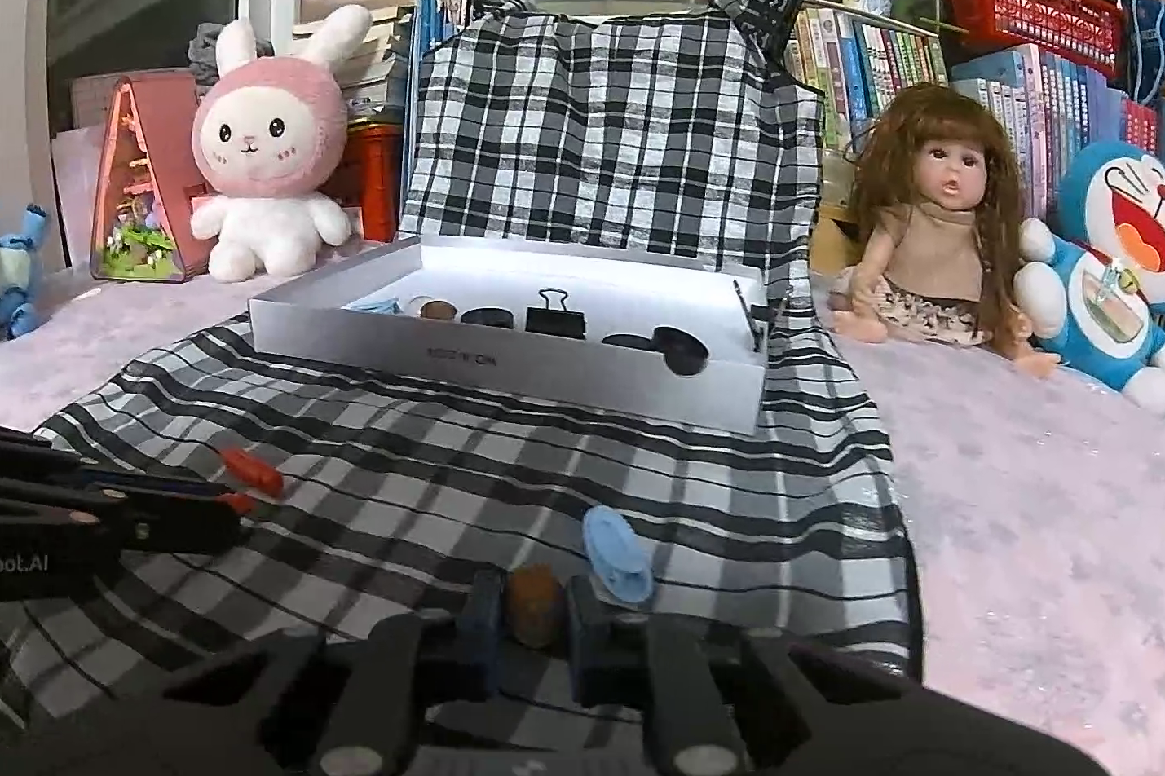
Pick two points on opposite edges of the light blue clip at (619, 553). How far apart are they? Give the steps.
True size: about 1.8 cm
Edges: (592, 566), (641, 543)
Apparent size = sqrt((641 - 592)^2 + (566 - 543)^2) = 54 px
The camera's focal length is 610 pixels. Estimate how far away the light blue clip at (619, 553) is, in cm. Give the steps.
Distance from the camera = focal length * true size / apparent size = 610 * 1.8 / 54 = 20.3 cm
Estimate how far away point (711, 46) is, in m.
0.470
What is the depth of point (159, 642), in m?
0.155
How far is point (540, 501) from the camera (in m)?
0.227
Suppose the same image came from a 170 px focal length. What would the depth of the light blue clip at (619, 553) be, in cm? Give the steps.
Distance from the camera = focal length * true size / apparent size = 170 * 1.8 / 54 = 5.7 cm
